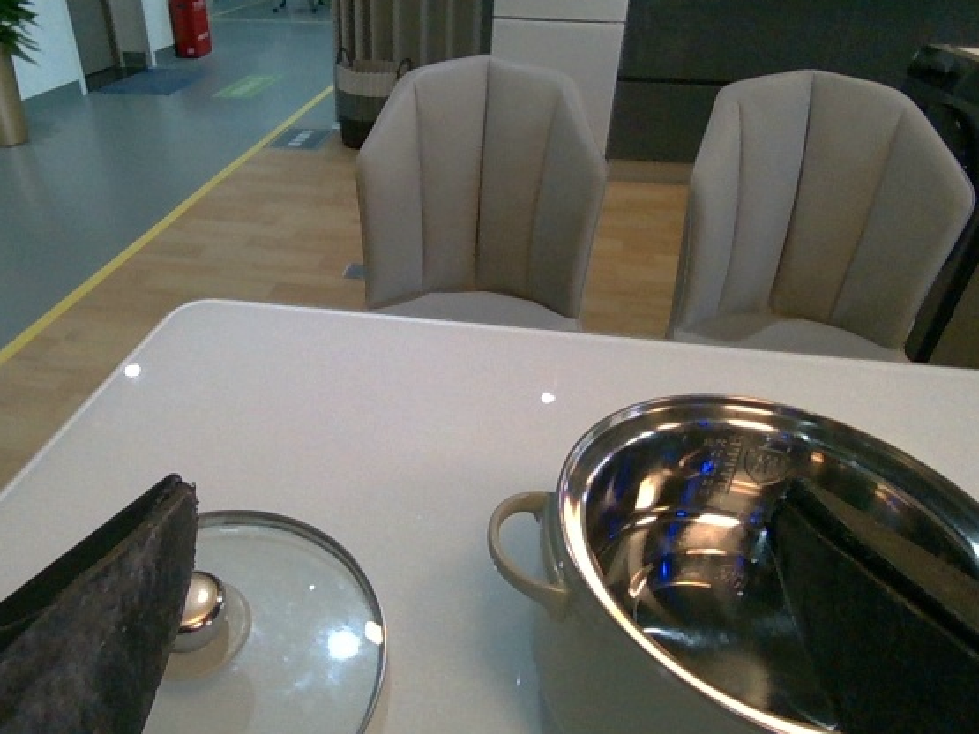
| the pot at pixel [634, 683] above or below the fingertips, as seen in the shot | below |
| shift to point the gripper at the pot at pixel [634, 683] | right 9.3 centimetres / down 22.5 centimetres |
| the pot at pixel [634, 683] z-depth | 32.3 centimetres |
